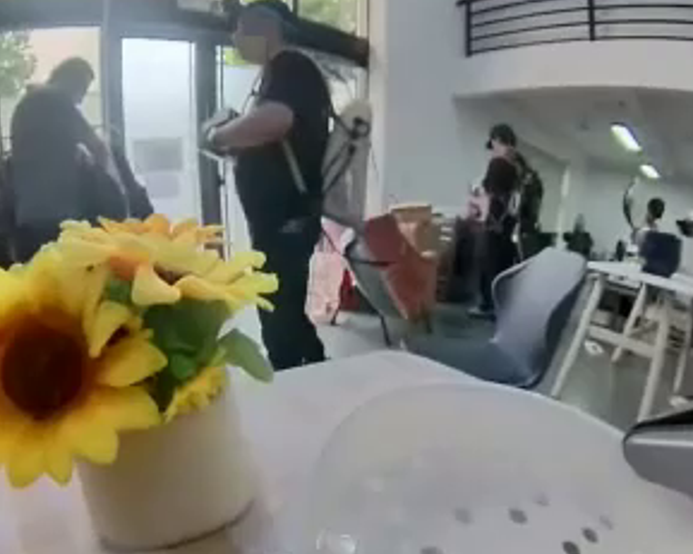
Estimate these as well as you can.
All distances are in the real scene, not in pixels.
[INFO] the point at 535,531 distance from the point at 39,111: 203.6 cm
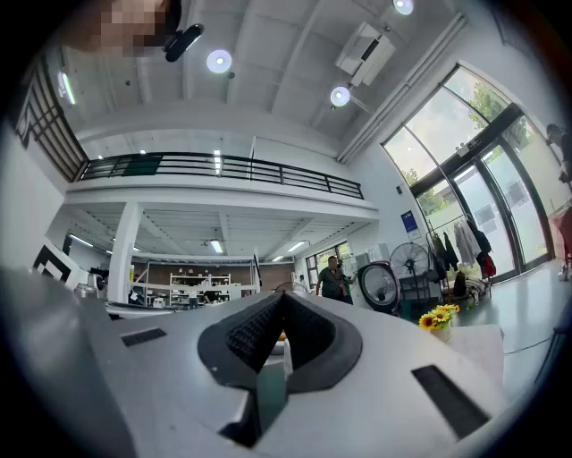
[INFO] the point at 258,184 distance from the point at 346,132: 422.8 cm
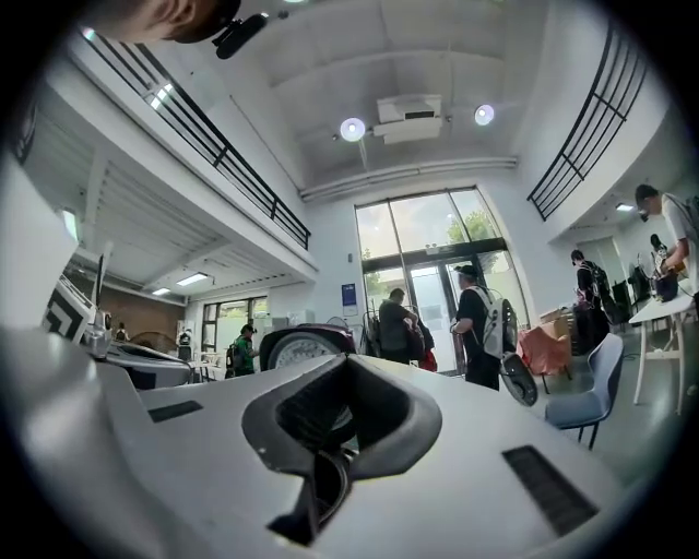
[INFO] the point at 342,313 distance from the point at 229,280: 310.2 cm
